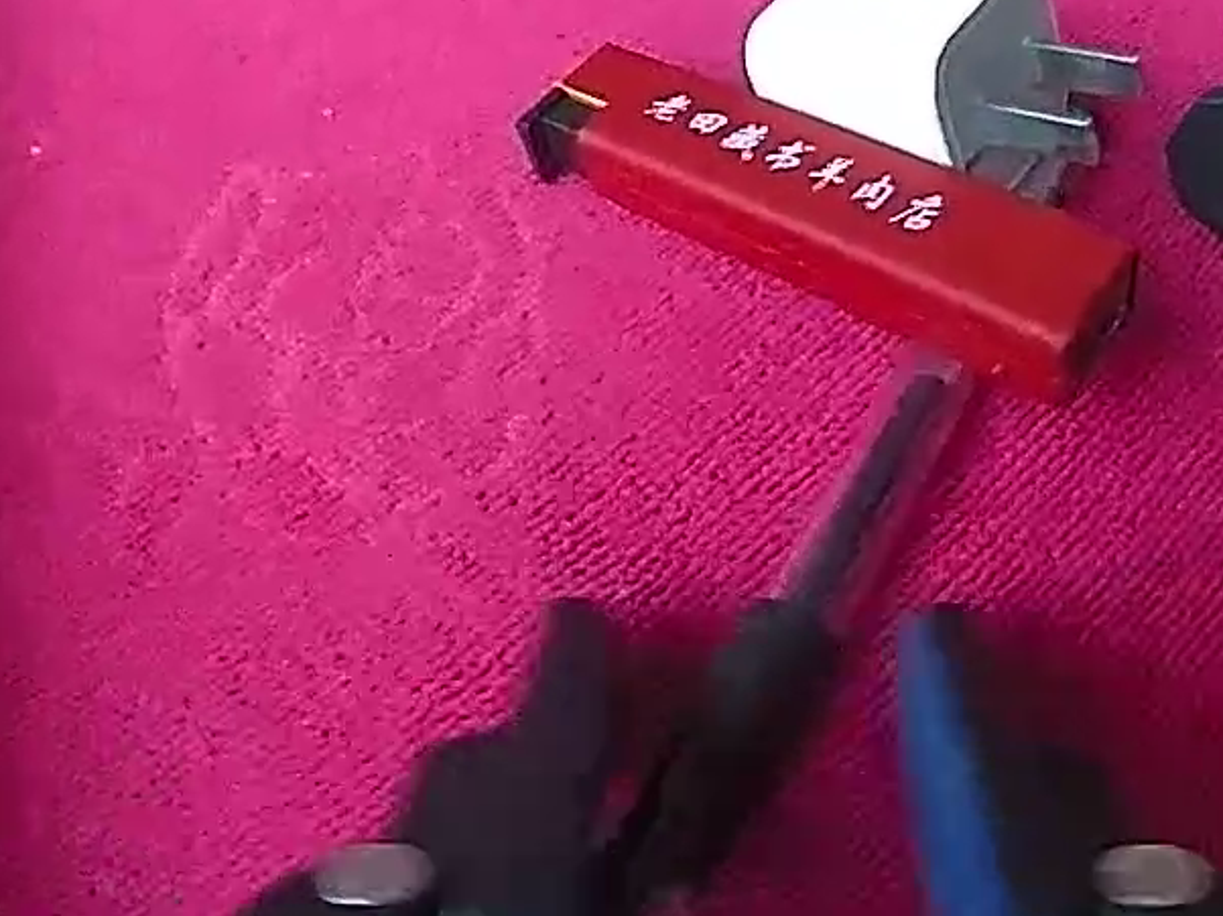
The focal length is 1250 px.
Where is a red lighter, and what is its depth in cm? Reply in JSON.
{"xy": [976, 271], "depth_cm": 12.9}
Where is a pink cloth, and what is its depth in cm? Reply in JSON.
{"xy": [220, 399], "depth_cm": 14.8}
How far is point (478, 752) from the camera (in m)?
0.095
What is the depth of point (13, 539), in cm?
13.6
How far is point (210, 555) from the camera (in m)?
0.135
